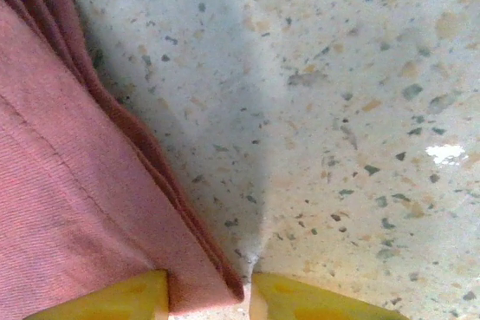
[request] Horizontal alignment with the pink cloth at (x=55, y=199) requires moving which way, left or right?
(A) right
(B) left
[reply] B
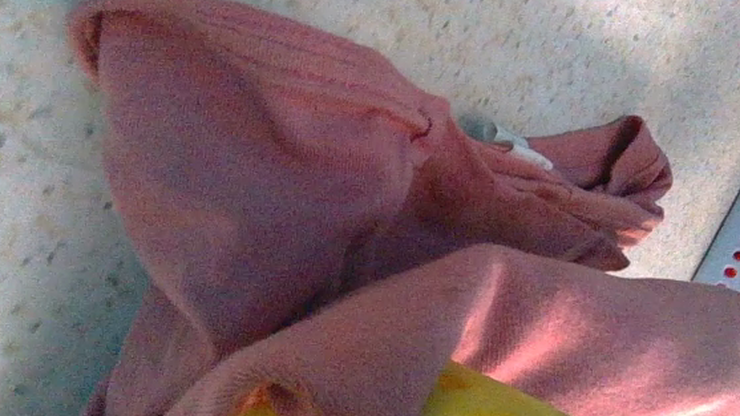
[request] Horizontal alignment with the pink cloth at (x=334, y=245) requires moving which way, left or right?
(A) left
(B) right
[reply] A
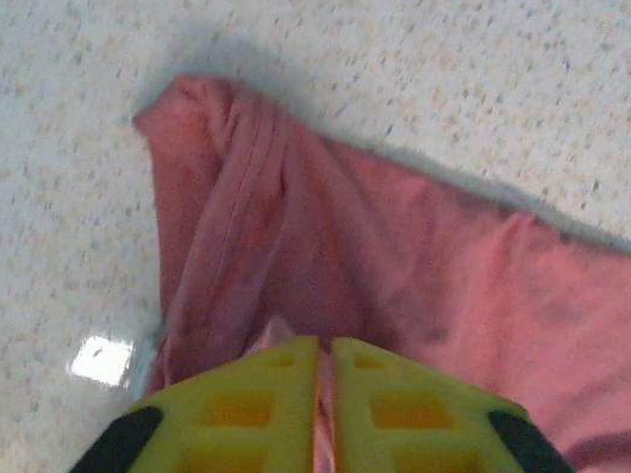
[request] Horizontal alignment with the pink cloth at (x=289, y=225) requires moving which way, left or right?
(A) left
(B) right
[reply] A
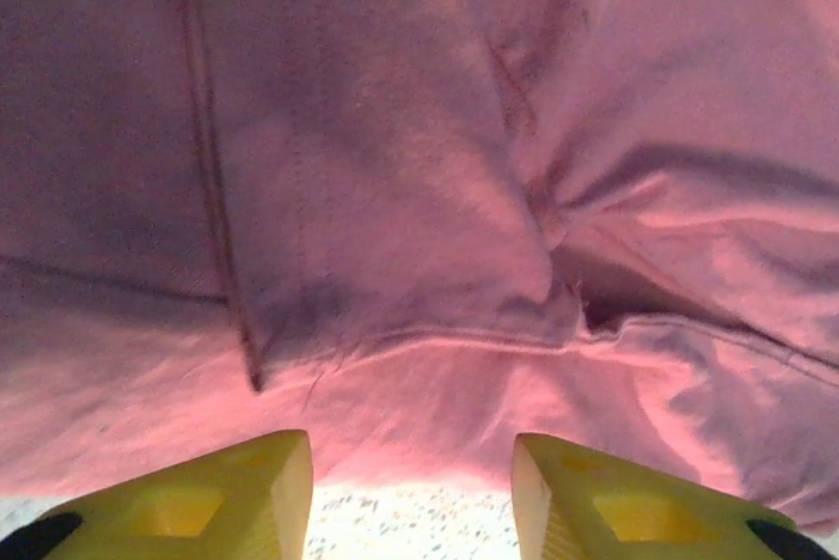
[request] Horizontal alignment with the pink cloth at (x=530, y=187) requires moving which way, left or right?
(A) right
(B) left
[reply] A
